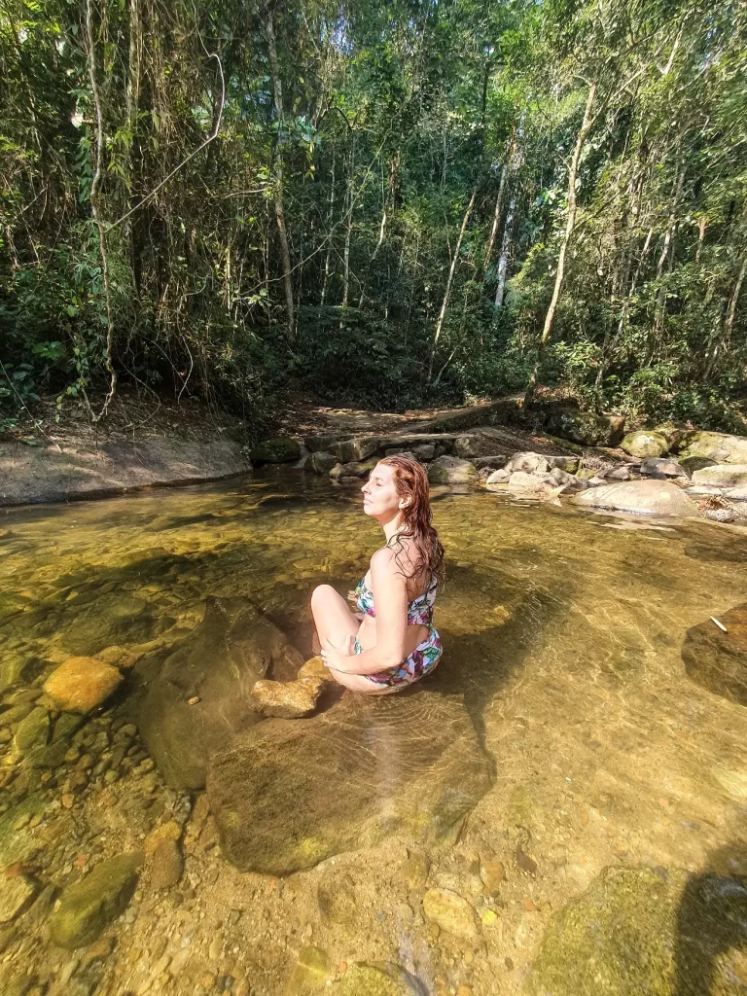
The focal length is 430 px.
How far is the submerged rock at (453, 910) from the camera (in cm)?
141.7
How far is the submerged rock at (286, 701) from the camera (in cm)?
233.6
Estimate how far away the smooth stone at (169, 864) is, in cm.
155.9
